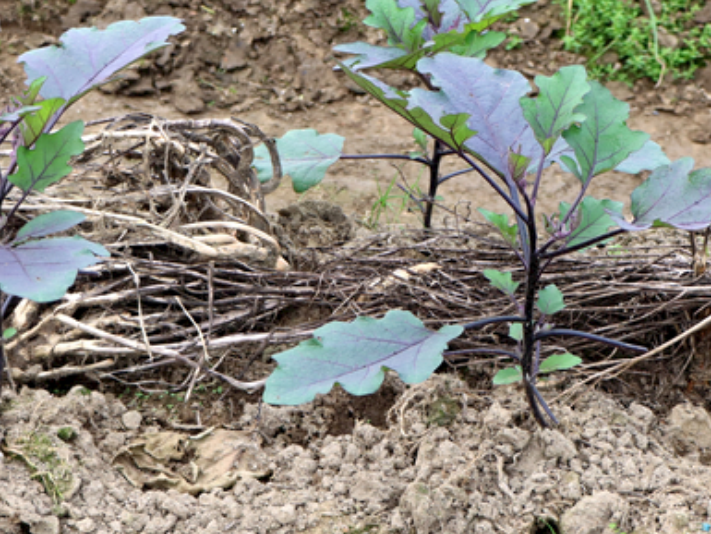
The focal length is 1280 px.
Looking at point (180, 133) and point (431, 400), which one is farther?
point (180, 133)

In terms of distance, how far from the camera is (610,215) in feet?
4.81

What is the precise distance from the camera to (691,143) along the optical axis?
2.78 meters

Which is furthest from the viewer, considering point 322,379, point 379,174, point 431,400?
point 379,174

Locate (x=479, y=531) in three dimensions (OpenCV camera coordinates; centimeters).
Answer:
(13, 28, 143)

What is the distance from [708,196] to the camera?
4.72 ft

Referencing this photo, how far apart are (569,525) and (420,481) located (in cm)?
17

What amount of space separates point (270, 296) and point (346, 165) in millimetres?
946

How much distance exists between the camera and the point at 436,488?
1.44 m

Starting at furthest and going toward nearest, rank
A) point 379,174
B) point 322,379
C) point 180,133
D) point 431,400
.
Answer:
point 379,174
point 180,133
point 431,400
point 322,379

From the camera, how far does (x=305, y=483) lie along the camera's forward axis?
1.49m

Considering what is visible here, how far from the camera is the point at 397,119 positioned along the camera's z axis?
9.14 ft

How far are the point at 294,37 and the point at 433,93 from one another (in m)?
1.52

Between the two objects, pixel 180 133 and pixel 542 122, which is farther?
pixel 180 133

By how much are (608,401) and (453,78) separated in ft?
1.53

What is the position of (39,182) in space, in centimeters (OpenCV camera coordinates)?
(-35, -9, 140)

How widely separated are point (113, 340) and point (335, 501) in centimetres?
35

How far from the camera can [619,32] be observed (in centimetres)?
291

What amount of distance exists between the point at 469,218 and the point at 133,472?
2.75ft

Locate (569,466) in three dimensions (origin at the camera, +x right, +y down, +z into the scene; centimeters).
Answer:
(24, 22, 149)

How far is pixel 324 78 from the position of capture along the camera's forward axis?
282 centimetres

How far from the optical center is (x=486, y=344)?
1640 mm

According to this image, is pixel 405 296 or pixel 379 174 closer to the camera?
pixel 405 296
